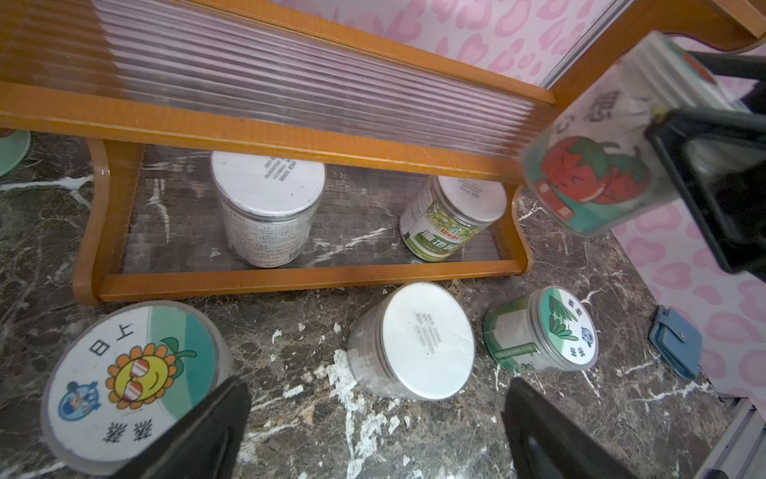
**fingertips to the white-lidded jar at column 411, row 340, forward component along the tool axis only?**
3.5 inches.

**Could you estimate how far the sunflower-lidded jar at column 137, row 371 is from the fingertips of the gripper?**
5.9 inches.

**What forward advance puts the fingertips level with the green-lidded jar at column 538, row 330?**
5.8 inches.

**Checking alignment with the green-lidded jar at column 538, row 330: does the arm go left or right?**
Right.

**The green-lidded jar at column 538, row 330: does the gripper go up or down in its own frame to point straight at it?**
Down.

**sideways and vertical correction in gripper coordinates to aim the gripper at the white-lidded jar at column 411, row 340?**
Right 1.1 inches / down 2.7 inches.

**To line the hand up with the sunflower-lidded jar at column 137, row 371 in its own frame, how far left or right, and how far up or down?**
Left 5.4 inches / down 1.8 inches.

